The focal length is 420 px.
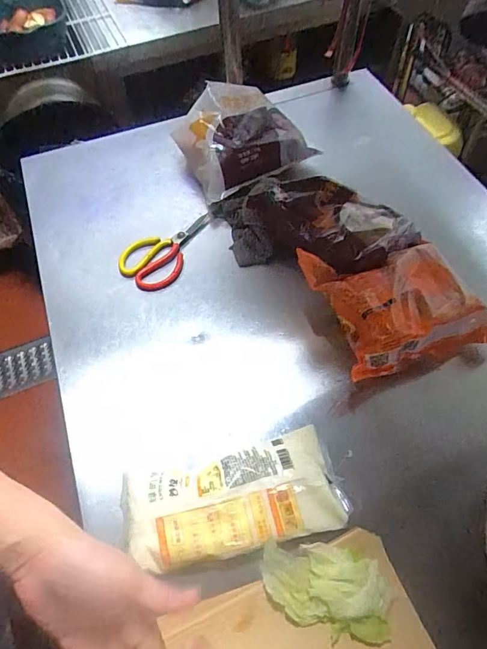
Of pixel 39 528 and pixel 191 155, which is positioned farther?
pixel 191 155

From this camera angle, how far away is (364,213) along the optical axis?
65.0 centimetres

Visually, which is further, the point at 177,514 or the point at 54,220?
the point at 54,220

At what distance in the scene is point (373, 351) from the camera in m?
0.542

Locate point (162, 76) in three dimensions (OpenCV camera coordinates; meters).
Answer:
(-0.258, -0.795, 1.349)

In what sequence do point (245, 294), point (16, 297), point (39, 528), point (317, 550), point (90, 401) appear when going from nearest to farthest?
point (39, 528) → point (317, 550) → point (90, 401) → point (245, 294) → point (16, 297)

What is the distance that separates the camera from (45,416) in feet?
5.412

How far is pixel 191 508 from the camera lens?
0.479 metres

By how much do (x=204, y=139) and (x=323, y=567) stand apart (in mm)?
691

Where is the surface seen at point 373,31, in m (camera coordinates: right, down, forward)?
(0.322, -0.726, 1.045)

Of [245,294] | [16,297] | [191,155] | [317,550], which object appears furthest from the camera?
[16,297]

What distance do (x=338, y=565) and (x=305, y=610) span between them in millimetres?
58

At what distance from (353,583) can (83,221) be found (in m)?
0.760

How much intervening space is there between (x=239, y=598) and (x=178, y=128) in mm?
756

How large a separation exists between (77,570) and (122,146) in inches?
32.22

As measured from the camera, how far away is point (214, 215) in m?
0.767

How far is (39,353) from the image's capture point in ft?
5.509

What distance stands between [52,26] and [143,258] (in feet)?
3.299

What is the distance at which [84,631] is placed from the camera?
13.69 inches

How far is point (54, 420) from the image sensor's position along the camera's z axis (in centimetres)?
165.6

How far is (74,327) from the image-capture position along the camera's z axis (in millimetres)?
680

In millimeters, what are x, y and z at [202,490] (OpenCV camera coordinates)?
(-47, 191, 484)

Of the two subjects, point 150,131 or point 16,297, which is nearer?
point 150,131
